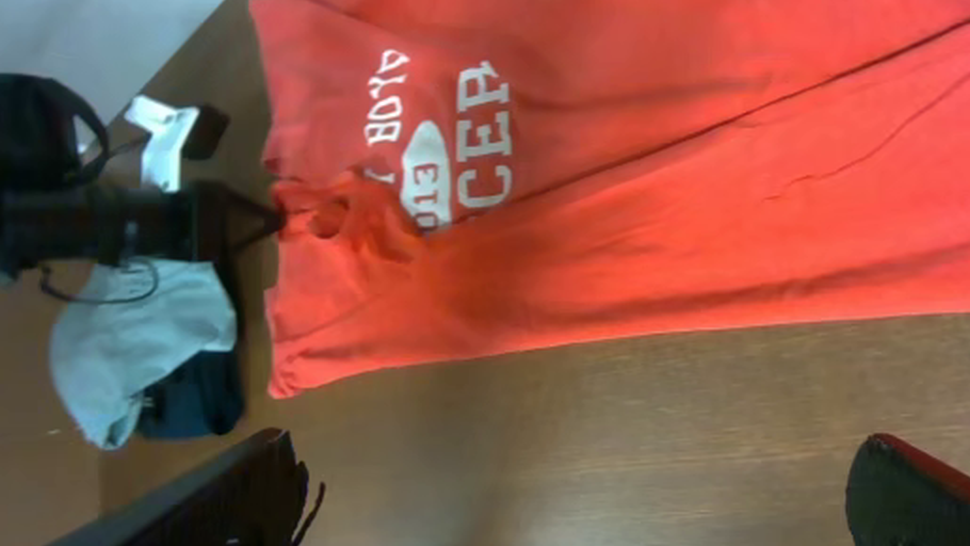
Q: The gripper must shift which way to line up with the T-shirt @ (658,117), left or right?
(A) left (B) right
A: (B)
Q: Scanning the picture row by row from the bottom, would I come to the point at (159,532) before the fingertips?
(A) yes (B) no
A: (A)
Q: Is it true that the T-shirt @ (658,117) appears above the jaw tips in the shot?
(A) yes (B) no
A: (A)
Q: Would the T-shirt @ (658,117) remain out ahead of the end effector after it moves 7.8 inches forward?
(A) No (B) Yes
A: (B)
